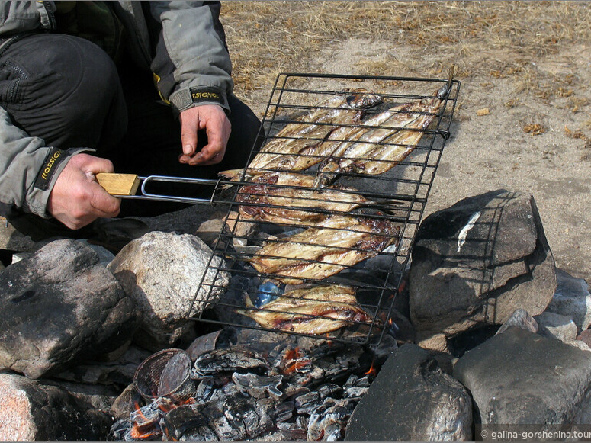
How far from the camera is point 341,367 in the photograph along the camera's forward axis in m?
2.47

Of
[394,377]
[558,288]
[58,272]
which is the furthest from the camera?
[558,288]

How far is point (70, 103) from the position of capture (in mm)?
3143

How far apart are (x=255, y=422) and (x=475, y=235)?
1343 millimetres

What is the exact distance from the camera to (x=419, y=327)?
2.83 m

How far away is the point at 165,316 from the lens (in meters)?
2.66

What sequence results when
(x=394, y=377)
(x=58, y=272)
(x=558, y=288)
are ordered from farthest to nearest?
(x=558, y=288)
(x=58, y=272)
(x=394, y=377)

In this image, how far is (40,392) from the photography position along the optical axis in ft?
7.44

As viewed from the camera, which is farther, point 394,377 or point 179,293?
point 179,293

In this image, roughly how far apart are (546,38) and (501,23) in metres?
0.52

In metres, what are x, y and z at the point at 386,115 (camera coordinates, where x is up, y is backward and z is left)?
(0.54, -2.91, -0.46)

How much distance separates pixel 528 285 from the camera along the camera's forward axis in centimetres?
272

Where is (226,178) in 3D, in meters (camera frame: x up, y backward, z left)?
(0.22, -2.85, 0.35)

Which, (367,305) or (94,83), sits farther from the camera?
(94,83)

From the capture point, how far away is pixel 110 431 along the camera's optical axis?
2.35 m

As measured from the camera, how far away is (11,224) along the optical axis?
383cm

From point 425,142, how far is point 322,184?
2.20m

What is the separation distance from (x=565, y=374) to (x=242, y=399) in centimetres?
125

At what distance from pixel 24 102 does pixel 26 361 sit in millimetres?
1486

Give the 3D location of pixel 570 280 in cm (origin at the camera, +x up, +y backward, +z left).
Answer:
(-32, -307, -149)

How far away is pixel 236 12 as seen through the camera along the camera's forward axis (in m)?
6.77

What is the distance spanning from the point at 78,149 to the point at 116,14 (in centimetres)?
127

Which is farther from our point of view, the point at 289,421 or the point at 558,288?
the point at 558,288
